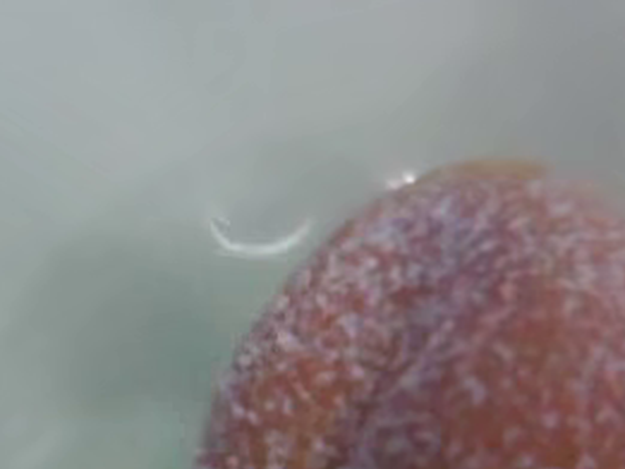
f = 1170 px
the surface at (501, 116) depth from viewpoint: 17.0 cm
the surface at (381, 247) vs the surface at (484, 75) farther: the surface at (484, 75)
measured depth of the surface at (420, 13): 16.4 cm
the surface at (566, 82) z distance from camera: 16.6 cm
